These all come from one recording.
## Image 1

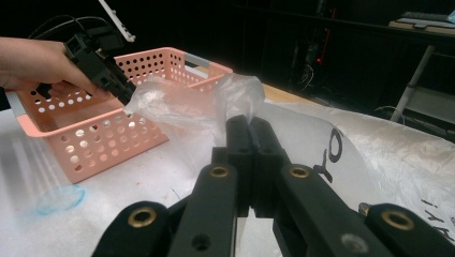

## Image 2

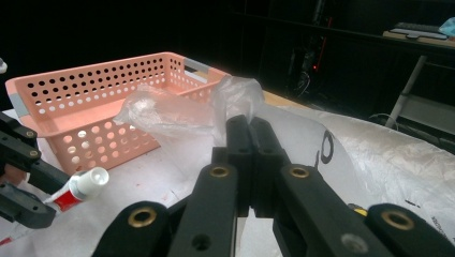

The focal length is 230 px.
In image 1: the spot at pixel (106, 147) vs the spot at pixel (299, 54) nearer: the spot at pixel (106, 147)
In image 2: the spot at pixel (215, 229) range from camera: 5.0 cm
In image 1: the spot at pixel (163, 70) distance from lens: 53.3 cm
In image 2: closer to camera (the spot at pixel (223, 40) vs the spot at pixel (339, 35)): the spot at pixel (339, 35)
